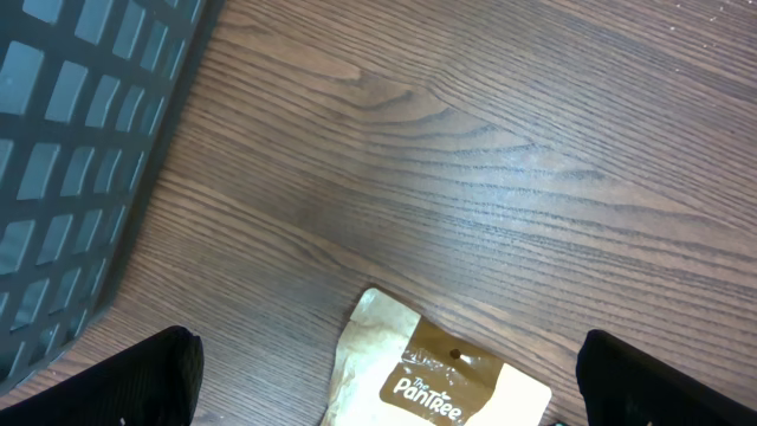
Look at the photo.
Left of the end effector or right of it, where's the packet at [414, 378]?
right
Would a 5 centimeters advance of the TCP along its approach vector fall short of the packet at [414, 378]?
yes
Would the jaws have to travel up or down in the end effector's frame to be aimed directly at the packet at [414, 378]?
down
